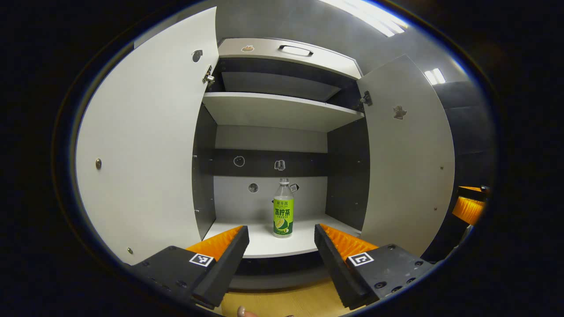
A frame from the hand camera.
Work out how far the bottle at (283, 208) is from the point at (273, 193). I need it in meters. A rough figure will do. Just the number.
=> 0.17
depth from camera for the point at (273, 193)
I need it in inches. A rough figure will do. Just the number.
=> 22
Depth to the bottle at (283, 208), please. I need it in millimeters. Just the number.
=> 386
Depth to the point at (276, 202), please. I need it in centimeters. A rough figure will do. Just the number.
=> 39
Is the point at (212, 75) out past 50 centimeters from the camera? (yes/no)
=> No
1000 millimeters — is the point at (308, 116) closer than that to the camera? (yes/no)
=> Yes
